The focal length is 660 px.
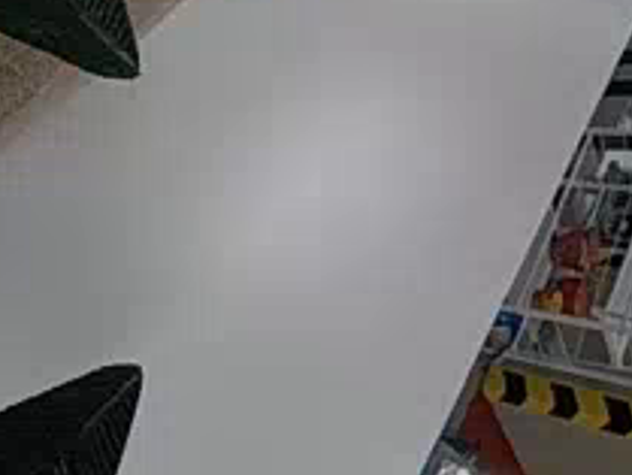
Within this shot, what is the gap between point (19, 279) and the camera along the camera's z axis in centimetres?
28.9

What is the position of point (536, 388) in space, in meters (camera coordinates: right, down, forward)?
(0.781, 0.535, 2.260)

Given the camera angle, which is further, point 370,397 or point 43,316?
point 370,397

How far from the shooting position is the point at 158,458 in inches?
13.69

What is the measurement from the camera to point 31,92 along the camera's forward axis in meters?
0.274

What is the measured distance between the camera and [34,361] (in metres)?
0.297

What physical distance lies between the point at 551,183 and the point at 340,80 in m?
0.355

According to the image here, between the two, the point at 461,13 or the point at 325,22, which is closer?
the point at 325,22

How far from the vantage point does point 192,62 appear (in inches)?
13.36

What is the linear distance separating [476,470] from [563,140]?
5.349 feet

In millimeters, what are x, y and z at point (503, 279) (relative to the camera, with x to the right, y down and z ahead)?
(182, 41, 621)

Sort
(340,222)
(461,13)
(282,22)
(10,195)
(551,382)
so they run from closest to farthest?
(10,195), (282,22), (340,222), (461,13), (551,382)

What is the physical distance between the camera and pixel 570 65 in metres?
0.692

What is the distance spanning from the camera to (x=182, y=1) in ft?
1.086

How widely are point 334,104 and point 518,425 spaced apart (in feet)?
7.497

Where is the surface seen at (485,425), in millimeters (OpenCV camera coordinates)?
(648, 714, 2463)

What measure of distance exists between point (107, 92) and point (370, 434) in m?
0.306

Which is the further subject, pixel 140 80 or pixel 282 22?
pixel 282 22

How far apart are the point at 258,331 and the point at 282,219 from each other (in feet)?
0.220

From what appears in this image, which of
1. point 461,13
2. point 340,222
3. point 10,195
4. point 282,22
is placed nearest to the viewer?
point 10,195

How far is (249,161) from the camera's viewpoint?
37.4cm

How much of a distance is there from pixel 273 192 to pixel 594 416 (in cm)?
206.3

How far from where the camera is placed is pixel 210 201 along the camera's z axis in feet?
1.171
